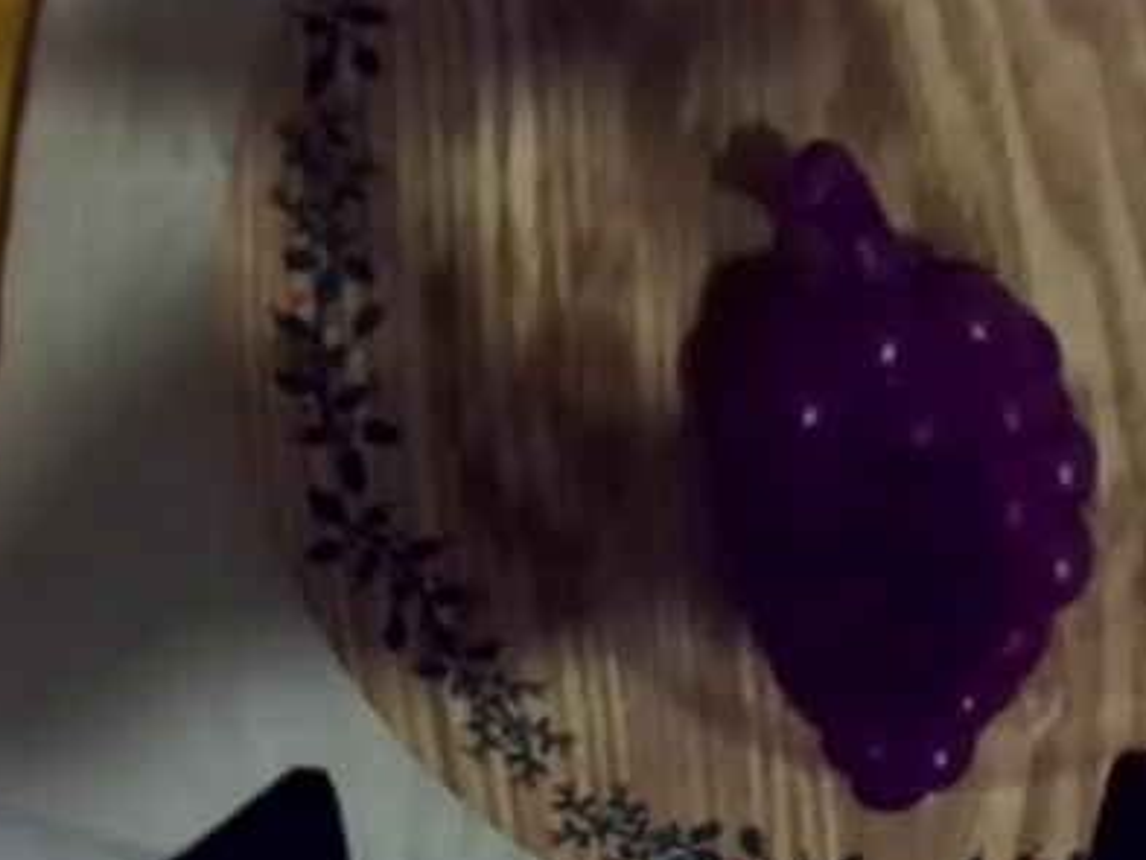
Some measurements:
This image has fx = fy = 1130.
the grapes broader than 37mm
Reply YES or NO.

YES

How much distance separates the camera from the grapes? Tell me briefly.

About 231mm.

